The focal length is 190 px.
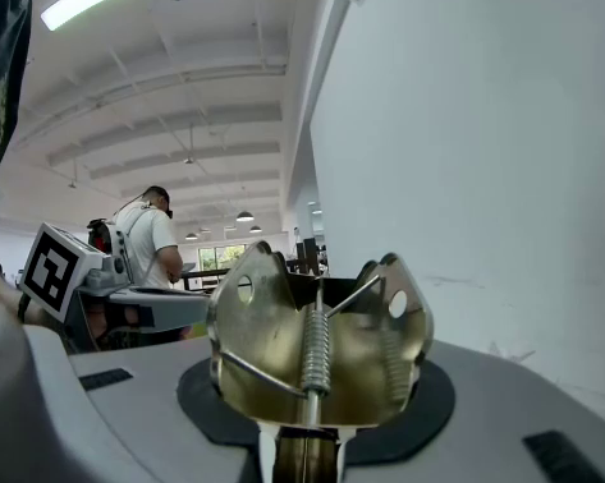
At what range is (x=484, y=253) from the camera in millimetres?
254

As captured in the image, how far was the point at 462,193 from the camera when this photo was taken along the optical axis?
11.18 inches

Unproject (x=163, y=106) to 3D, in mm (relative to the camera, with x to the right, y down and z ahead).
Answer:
(-2259, -2064, 2309)

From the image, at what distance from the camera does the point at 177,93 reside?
6.996ft

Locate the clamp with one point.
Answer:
(321, 340)

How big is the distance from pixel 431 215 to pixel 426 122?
0.697 feet

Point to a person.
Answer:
(149, 238)

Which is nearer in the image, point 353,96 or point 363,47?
point 363,47

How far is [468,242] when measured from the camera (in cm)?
28.5

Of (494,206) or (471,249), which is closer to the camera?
(494,206)

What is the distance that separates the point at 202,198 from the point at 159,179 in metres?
1.361

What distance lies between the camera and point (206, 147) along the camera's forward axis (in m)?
3.753

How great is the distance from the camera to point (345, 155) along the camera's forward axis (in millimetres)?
801

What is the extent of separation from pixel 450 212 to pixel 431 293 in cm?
19.7

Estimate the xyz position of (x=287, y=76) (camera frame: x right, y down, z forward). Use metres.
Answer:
(-0.225, -1.989, 1.874)

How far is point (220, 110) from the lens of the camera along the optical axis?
2.741m

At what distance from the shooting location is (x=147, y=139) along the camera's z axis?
3.047m

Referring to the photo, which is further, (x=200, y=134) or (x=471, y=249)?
(x=200, y=134)

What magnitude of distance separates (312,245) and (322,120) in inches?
64.20
